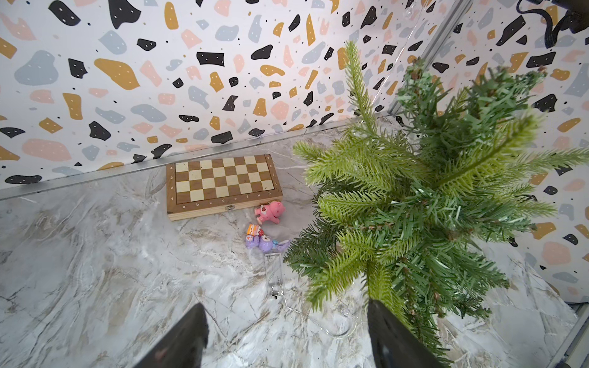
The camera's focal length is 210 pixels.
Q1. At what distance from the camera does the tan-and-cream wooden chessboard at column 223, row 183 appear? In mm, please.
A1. 463 millimeters from the camera.

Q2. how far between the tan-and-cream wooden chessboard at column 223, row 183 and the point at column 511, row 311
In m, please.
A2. They're about 0.707 meters apart.

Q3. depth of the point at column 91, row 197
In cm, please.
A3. Estimated at 41.5 centimeters.

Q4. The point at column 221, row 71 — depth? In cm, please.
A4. Roughly 43.9 centimeters from the viewpoint.

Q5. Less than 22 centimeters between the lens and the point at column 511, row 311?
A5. No

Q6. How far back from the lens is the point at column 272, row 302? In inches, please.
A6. It's roughly 15.1 inches from the lens.

